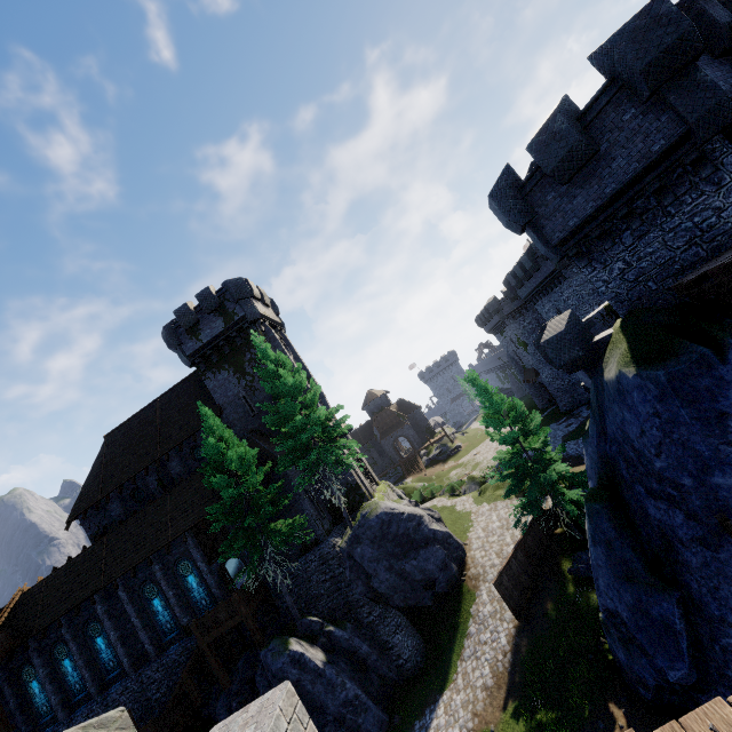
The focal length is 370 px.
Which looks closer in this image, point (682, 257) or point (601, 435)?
point (682, 257)

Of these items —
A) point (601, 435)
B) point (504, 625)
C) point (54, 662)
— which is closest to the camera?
point (601, 435)

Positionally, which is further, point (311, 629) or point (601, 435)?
point (311, 629)

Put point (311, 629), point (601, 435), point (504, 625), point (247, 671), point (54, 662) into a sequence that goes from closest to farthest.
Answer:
point (601, 435)
point (504, 625)
point (311, 629)
point (247, 671)
point (54, 662)

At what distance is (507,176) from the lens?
1382 centimetres

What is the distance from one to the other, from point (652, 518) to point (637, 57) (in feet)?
42.0

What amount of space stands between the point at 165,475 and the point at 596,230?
104ft

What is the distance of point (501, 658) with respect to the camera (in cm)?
1658

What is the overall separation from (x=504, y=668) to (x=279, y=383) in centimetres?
1747

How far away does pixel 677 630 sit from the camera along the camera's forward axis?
1062cm

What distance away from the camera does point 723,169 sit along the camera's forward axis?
9.67m

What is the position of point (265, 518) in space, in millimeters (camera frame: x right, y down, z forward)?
(-6157, 9393, 22516)

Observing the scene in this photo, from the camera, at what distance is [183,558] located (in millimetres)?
24922

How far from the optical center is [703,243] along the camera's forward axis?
10.6m

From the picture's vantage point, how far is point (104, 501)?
29.4 meters

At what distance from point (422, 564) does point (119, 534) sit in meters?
22.2

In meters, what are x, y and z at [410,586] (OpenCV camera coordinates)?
(2.53, 12.65, 21.03)

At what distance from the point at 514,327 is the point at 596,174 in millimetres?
39144

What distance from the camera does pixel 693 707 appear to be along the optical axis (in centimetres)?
1102

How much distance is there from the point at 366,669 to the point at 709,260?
23.8m

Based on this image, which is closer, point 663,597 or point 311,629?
point 663,597

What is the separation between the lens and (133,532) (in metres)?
26.5

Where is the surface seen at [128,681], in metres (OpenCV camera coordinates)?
(-15.80, 20.97, 24.36)
